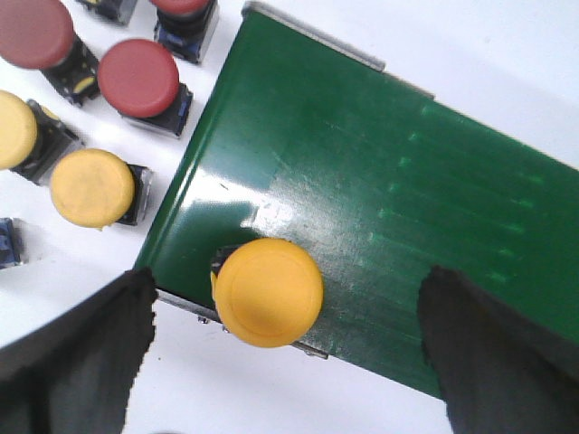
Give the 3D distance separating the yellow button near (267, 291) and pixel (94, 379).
9.5cm
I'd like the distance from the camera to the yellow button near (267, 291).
17.2cm
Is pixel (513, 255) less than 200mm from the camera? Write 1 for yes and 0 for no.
0
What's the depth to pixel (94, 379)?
8.1cm
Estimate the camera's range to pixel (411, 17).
31.8cm
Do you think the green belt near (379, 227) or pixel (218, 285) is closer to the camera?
pixel (218, 285)
